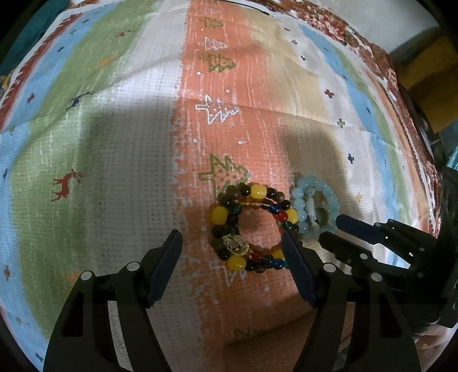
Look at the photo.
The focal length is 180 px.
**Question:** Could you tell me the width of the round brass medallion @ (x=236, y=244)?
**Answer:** 2.0 cm

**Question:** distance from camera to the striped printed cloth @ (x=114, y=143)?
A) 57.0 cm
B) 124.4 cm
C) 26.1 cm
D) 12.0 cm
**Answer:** D

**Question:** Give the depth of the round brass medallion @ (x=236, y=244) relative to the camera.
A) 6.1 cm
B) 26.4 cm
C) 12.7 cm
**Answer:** C

